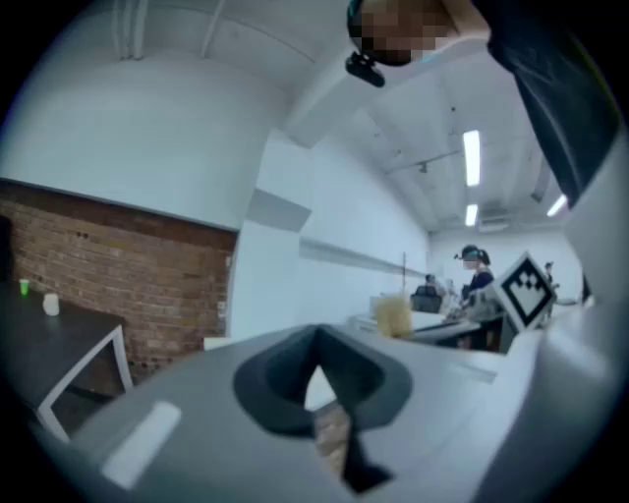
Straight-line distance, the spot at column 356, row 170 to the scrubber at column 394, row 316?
roughly 2.01 m
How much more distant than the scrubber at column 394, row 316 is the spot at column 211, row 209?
0.59 m.
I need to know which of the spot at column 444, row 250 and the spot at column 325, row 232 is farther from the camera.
The spot at column 444, row 250.
